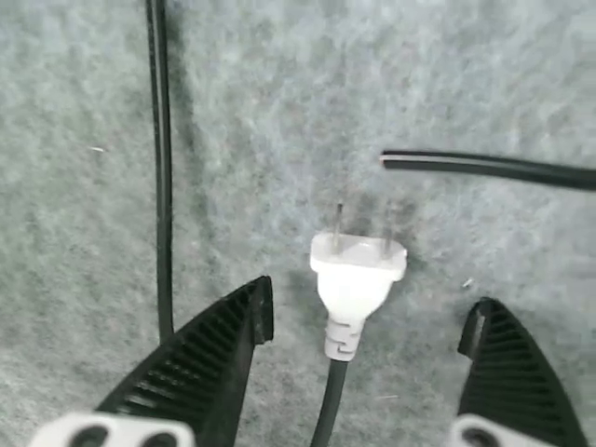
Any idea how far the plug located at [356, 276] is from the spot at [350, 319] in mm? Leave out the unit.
15

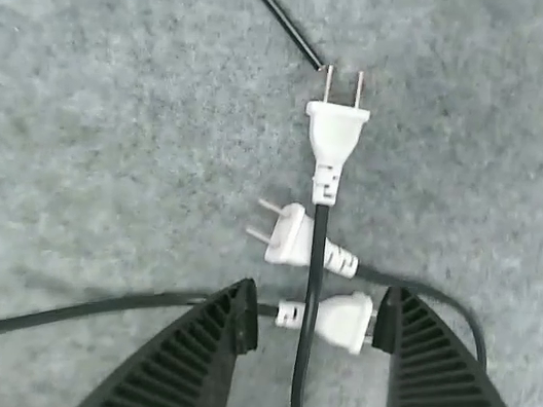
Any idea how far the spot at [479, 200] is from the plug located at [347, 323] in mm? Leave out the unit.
81

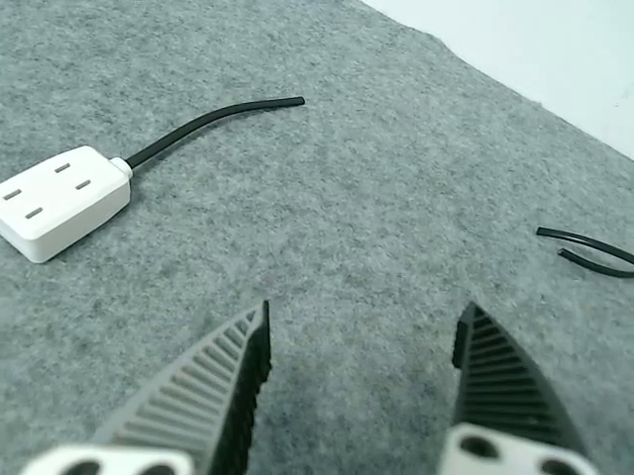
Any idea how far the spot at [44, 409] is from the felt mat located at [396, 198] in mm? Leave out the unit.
193

